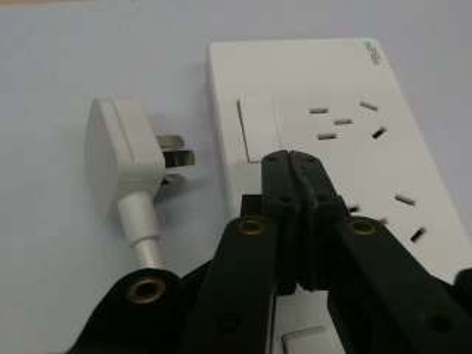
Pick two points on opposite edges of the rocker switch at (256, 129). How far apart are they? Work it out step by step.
Physical size ≈ 1.4 cm
Opposite edges: (242, 132), (277, 125)
Size in the image = √((277 - 242)² + (132 - 125)²) = 36 px
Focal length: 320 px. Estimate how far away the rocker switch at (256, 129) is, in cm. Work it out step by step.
Depth = focal length × physical size / size in the image = 320 × 1.4 / 36 = 12.4 cm
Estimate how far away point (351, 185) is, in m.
0.12
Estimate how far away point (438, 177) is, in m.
0.13
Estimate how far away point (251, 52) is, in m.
0.14
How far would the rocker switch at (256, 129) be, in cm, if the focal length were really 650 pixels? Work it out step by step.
Depth = focal length × physical size / size in the image = 650 × 1.4 / 36 = 25.3 cm
